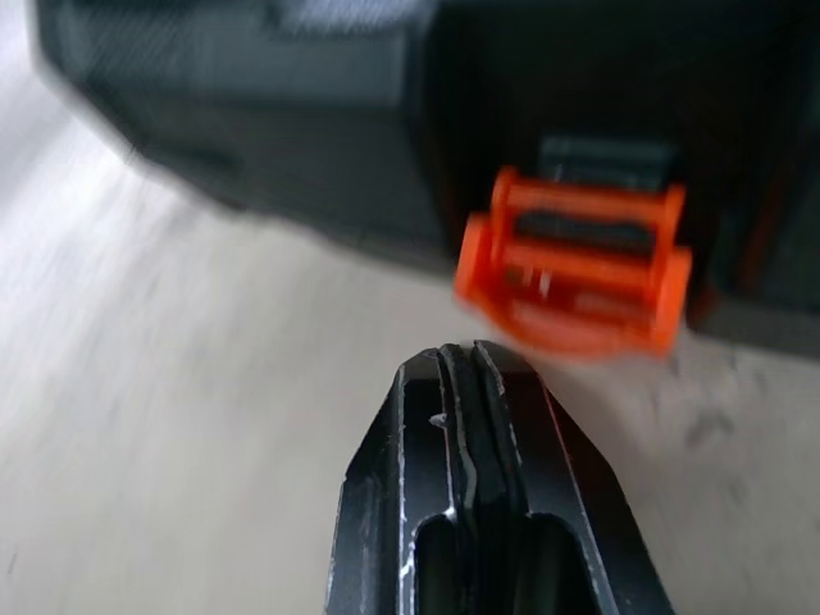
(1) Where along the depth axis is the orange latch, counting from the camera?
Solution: 0.066 m
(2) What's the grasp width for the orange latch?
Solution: 0.029 m
